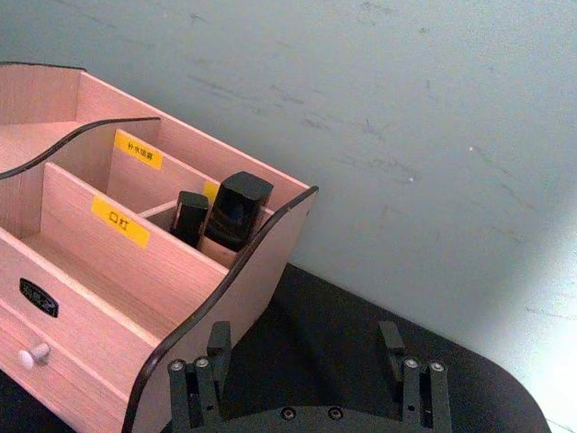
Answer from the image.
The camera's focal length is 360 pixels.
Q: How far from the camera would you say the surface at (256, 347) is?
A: 12.2 inches or so.
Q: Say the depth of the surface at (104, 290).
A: About 9.9 inches.
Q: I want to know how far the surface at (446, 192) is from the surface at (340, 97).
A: Approximately 5.8 inches.
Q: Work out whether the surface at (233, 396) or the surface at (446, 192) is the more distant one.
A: The surface at (446, 192), by depth.
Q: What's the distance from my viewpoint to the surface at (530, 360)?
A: I'd say 16.4 inches.
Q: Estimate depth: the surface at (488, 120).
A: It's about 13.5 inches away.
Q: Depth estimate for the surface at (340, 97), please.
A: About 14.6 inches.
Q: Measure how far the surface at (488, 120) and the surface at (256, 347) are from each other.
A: About 11.8 inches, straight-line.
